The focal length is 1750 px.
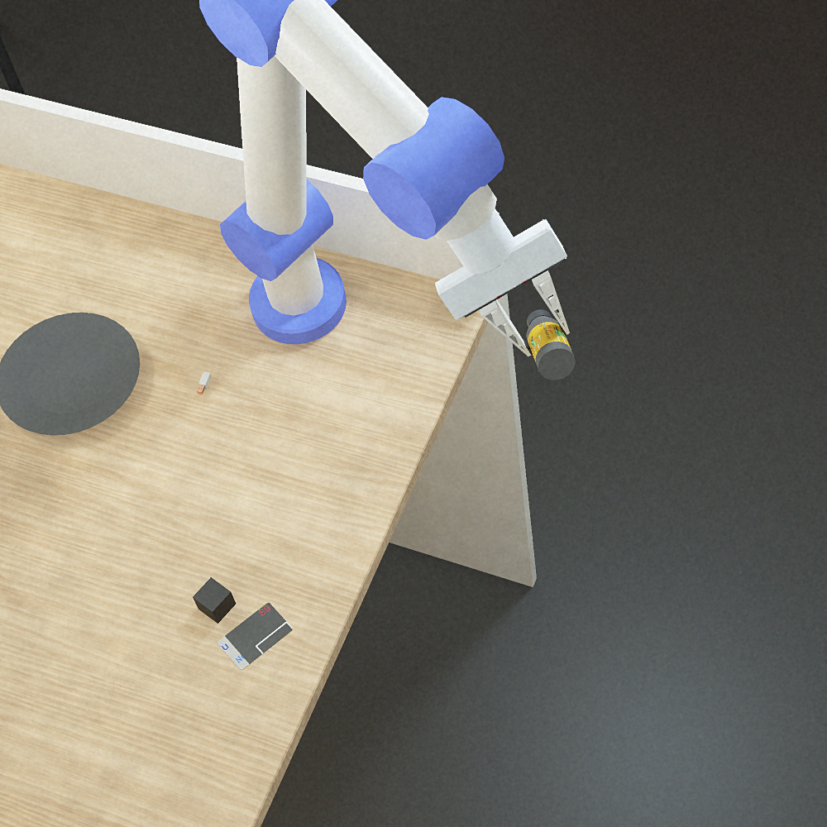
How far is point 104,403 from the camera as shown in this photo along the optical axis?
248.1 cm

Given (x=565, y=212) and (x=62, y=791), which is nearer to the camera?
(x=62, y=791)

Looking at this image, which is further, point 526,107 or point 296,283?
point 526,107

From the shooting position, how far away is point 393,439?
2.411 m

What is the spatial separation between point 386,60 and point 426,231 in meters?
2.270

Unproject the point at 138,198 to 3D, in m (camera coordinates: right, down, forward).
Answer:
(-0.422, -0.329, 2.687)

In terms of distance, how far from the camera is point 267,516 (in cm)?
236.7

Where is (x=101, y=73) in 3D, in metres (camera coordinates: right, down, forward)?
(-0.740, -0.807, 4.151)

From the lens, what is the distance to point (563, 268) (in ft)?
12.148

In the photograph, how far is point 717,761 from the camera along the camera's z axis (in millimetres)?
3094

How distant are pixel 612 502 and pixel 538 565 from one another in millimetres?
196

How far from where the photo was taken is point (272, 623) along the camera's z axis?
2.280 metres

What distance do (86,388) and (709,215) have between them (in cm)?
169.4

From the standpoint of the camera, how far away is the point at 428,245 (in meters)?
2.486

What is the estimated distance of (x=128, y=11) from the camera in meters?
4.250

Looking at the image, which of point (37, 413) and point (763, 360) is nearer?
point (37, 413)

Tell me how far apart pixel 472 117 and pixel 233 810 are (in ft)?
2.944

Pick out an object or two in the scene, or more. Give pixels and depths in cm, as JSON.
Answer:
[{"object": "cube", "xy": [214, 600], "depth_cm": 226.7}, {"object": "plug", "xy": [203, 382], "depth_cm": 248.3}]
